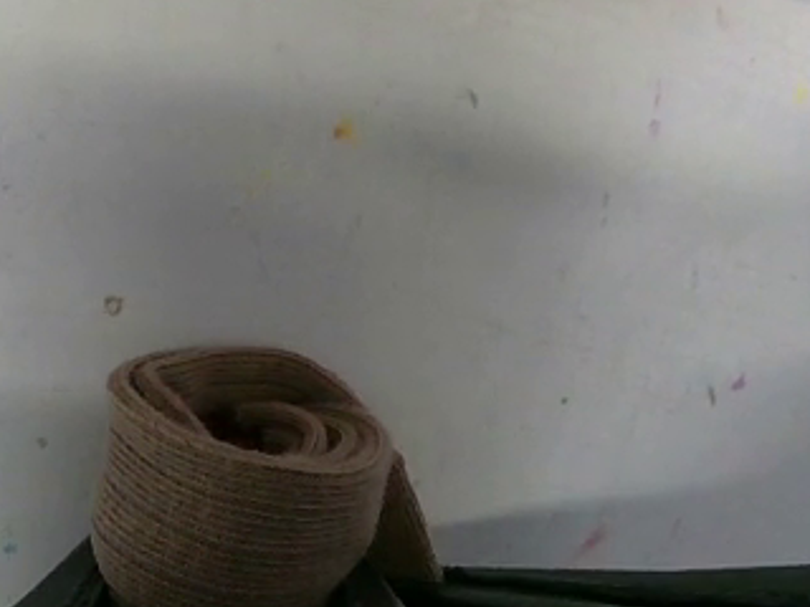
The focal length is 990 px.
[INFO] Euclidean distance to the plain tan-brown sock from fingertips: 4 centimeters
